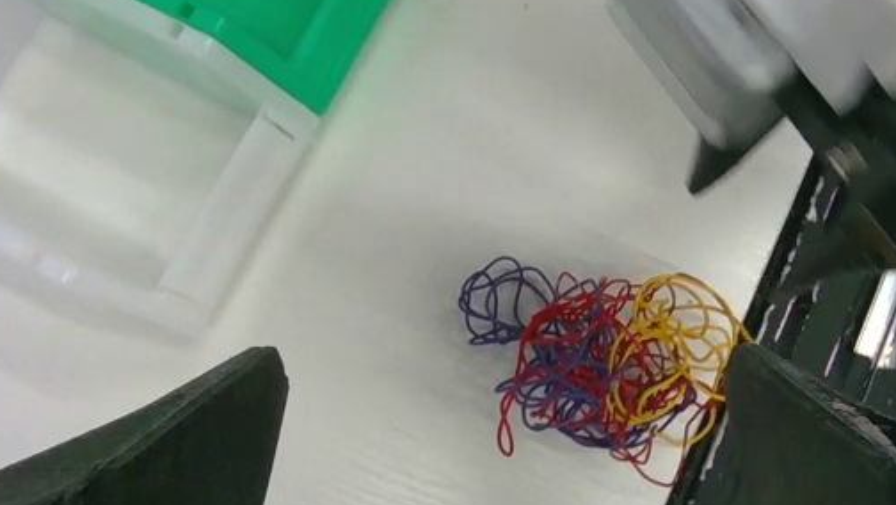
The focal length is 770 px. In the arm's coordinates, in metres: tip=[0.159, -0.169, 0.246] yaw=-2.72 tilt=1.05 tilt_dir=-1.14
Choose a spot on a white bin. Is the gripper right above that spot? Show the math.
White bin: at (84, 139)
Going straight down, the gripper lands at: (517, 378)
Offset right in the image ≈ -0.224 m
Offset up in the image ≈ 0.124 m
Image right, in the arm's axes = (cos(yaw), sin(yaw)) = (cos(-2.72), sin(-2.72)) = (-0.912, -0.409)
Image up, in the arm's axes = (-sin(yaw), cos(yaw)) = (0.409, -0.912)
Move = offset right · image right + offset up · image up = -0.224 · (-0.912, -0.409) + 0.124 · (0.409, -0.912) = (0.255, -0.021) m
Target = tip + move = (0.159, -0.169) + (0.255, -0.021) = (0.414, -0.190) m
Distance to move = √(0.255² + (-0.021)²) = 0.256 m
Lined up (within 0.02 m)? 0.256 ≥ 0.02, so no
